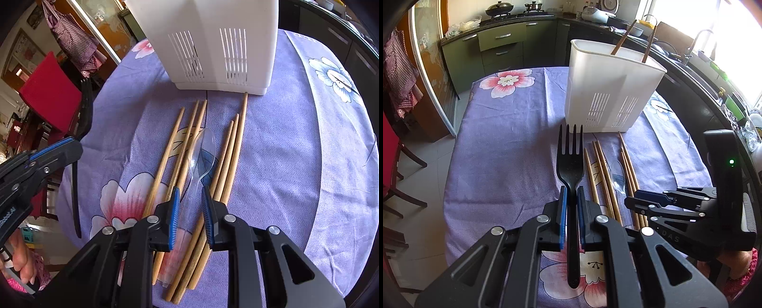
1. Estimate the distance between the camera and the point at (490, 220).
approx. 17.1 centimeters
2. Find which of the white utensil caddy located at (610, 88) and the black plastic fork located at (571, 161) lies farther from the camera.
the white utensil caddy
3. For this image, determine the depth of the worktop located at (501, 151).
approx. 23.0 centimeters
4. what depth is the point at (457, 233) at
approx. 14.6 centimeters
5. Now find how far the black plastic fork located at (571, 161) is from the worktop located at (501, 151).
approx. 15.3 centimeters
6. Looking at this photo, what's the depth of the point at (546, 65)?
approx. 159.5 centimeters
